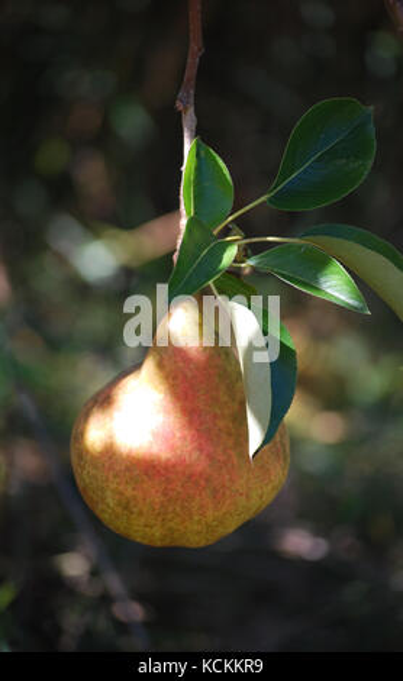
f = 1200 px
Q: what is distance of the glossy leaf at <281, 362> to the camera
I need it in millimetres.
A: 419
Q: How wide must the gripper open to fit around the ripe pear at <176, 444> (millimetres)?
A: 83
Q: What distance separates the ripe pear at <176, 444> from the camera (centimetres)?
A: 45.8
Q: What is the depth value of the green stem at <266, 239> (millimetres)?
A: 448
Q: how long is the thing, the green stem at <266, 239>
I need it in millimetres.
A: 30
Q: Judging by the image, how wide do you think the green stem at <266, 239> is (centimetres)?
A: 0.2
